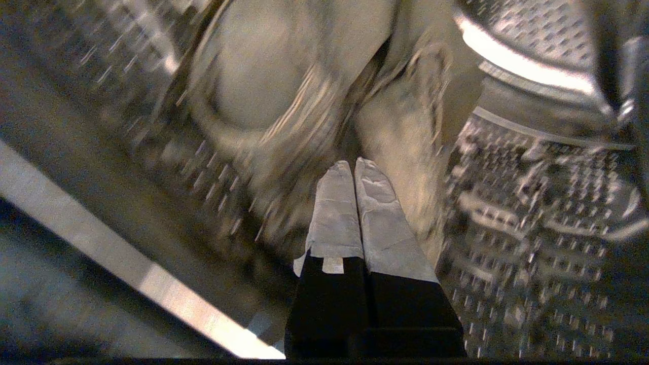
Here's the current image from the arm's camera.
Is the point at (541, 100) less than 20 centimetres from the camera? Yes or no? no
Is the point at (490, 28) less than 79 centimetres from the camera? Yes or no? yes
Is the point at (530, 34) less than 74 centimetres from the camera? Yes or no? yes
Is the point at (538, 98) less than 20 centimetres from the camera? Yes or no? no
How much distance lies between the point at (530, 34) and the point at (490, 28), point to point? Roughly is fine. Don't use digits. four centimetres
